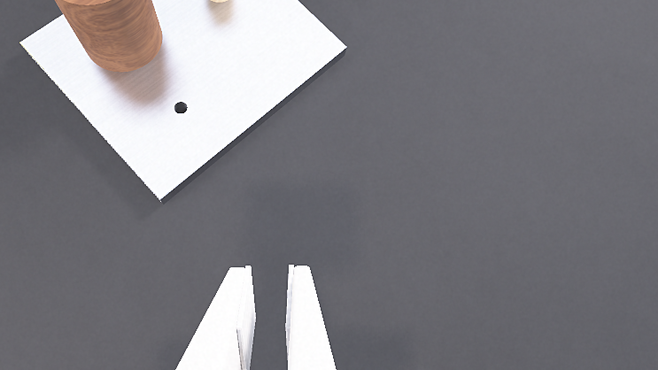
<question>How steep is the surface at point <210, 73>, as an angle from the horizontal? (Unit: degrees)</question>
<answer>0</answer>
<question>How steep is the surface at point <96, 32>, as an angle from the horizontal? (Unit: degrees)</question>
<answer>90</answer>
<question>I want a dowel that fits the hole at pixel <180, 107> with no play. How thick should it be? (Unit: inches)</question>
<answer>0.3</answer>
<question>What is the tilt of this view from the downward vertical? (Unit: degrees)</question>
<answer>17</answer>
